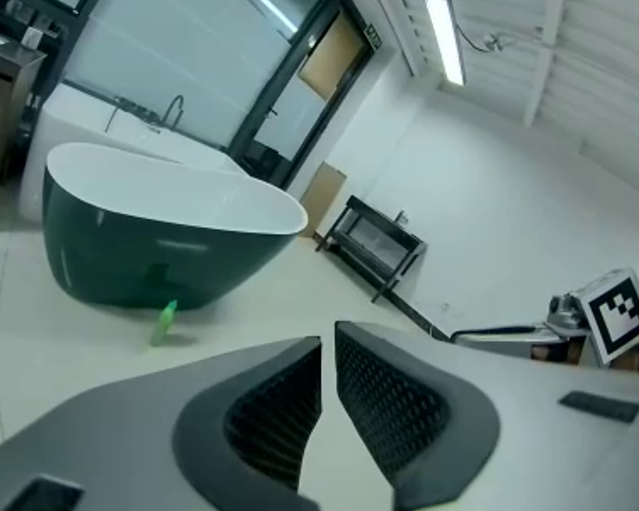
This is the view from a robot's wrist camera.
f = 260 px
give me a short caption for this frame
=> Gripper view of a bathtub showroom
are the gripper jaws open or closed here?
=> They're nearly closed, with just a narrow gap between the fingertips.
Which is closer: the point at (167,323), the spot at pixel (187,141)?
=> The point at (167,323)
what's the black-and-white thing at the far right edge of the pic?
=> A fiducial marker board
Roughly how far is the spot at pixel (520,313) from the point at (167,323) in the actual scene, in cm? Roughly is fine.
=> 299 cm
